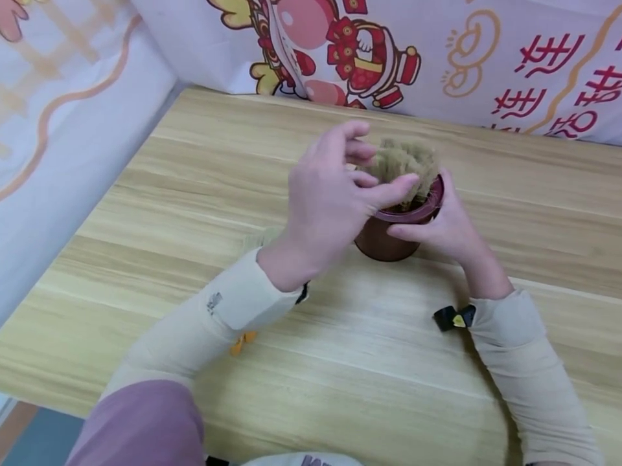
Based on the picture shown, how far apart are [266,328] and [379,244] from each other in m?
0.191

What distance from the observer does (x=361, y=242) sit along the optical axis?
0.437 metres

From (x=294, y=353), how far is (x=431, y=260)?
229 mm

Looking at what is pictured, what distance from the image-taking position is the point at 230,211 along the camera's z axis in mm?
508

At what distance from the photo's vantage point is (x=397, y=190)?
0.234 meters

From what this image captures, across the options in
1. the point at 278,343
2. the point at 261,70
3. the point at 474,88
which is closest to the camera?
the point at 278,343

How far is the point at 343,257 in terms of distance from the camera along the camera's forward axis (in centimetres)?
44.8

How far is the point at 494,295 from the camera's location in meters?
0.301

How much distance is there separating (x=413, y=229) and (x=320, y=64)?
37.6 centimetres

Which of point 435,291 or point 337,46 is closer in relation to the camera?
point 435,291

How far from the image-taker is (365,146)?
0.262 m

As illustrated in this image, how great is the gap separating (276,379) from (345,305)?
4.97 inches

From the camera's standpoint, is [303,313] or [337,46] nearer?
[303,313]

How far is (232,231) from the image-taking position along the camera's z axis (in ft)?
1.591

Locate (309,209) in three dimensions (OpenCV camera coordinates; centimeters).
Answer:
(-0.1, -1.8, 22.1)

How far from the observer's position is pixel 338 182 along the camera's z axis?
22.0 cm

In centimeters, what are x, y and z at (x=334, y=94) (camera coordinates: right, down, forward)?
(4.3, -28.0, 56.6)

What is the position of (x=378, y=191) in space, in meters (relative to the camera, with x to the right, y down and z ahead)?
(0.051, -0.035, 0.233)

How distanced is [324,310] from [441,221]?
0.201m

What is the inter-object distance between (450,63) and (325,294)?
1.339ft

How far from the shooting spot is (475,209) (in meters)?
0.445

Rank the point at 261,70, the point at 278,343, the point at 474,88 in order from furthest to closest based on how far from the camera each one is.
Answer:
the point at 261,70, the point at 474,88, the point at 278,343

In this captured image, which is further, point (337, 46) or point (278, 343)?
point (337, 46)
